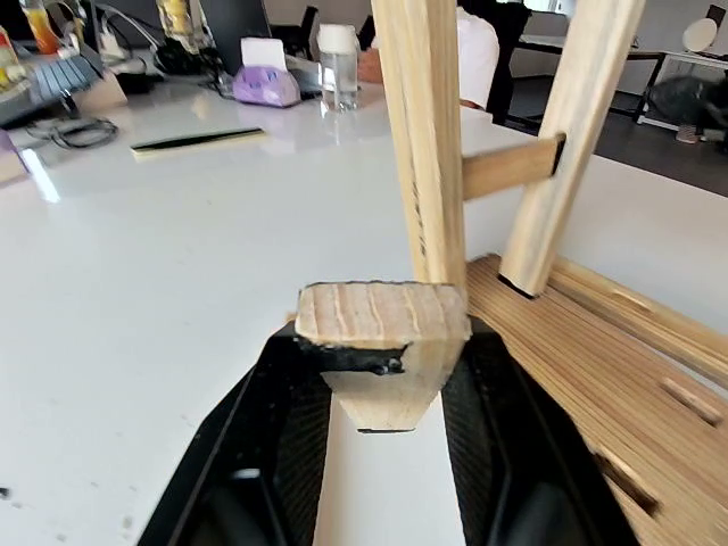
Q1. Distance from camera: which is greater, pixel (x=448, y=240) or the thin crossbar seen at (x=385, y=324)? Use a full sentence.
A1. Measured from the camera, the farther of pixel (x=448, y=240) and the thin crossbar seen at (x=385, y=324) is pixel (x=448, y=240).

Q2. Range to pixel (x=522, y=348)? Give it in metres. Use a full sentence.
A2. The z-distance from the camera to pixel (x=522, y=348) is 0.246 metres.

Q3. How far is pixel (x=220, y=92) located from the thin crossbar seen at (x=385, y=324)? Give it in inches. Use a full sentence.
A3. In the real scene, pixel (x=220, y=92) and the thin crossbar seen at (x=385, y=324) are separated by 41.7 inches, point to point.

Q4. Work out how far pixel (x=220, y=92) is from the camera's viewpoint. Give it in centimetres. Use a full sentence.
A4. The z-distance from the camera to pixel (x=220, y=92) is 89.2 centimetres.

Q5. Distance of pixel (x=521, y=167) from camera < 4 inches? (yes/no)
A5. No.

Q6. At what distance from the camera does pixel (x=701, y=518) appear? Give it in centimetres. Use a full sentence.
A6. The z-distance from the camera to pixel (x=701, y=518) is 16.2 centimetres.

